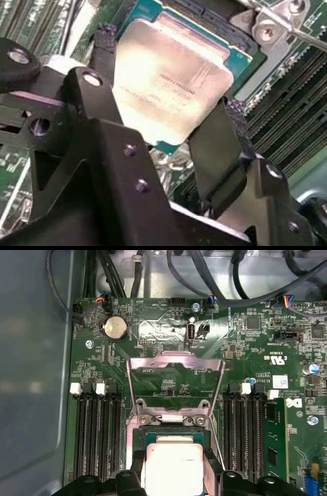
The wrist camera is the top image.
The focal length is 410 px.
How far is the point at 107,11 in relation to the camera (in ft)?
0.48

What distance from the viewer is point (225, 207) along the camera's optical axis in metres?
0.12

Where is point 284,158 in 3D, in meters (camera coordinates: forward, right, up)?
(0.192, 0.055, -0.016)

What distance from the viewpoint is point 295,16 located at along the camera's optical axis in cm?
15.2

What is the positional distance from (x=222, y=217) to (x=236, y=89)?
65mm

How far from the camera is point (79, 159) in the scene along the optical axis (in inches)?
3.50

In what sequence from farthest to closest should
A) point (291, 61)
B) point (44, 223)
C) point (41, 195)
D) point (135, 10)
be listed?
point (291, 61), point (135, 10), point (41, 195), point (44, 223)

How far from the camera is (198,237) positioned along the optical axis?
8.5 centimetres

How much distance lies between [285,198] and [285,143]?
0.07 metres

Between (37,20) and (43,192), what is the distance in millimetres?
76

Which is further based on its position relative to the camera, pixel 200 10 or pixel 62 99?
pixel 200 10

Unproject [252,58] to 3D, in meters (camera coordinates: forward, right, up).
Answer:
(0.161, 0.034, 0.025)

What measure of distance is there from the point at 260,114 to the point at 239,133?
1.61 inches

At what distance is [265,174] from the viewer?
4.73 inches

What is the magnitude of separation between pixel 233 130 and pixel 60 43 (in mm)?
72

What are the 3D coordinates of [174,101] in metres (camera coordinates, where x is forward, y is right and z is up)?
(0.151, 0.004, 0.008)

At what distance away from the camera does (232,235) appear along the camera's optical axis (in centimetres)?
9.2

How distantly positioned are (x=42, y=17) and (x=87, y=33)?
18 mm

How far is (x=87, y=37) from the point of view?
15.3 centimetres

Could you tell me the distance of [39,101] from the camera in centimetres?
9.9

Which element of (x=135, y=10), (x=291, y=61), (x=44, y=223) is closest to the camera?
(x=44, y=223)

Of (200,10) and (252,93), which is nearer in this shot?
(200,10)

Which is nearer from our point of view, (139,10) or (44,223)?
(44,223)
